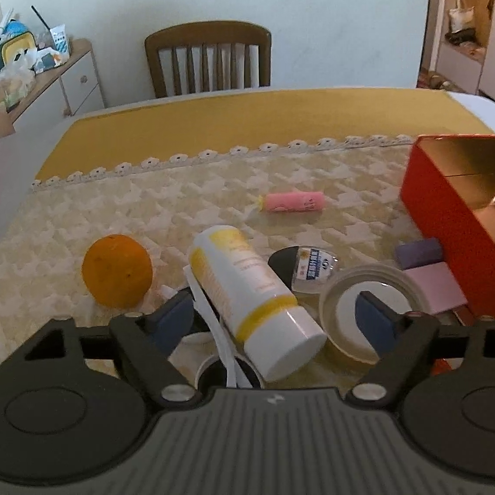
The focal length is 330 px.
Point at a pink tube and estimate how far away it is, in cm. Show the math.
Location: (293, 203)
Opposite edges: (261, 202), (325, 201)
Apparent size = √((325 − 261)² + (202 − 201)²) = 64 px
Actual size ≈ 5.9 cm
Depth = focal length × actual size ÷ apparent size = 330 × 5.9 ÷ 64 = 30.4 cm
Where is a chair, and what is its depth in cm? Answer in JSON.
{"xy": [208, 57], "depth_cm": 104.0}
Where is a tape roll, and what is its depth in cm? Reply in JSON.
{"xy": [340, 345], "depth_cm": 18.6}
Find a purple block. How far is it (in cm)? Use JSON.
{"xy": [417, 253], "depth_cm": 24.6}
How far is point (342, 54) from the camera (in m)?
1.13
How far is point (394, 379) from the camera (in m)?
0.06
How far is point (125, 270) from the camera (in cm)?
20.3
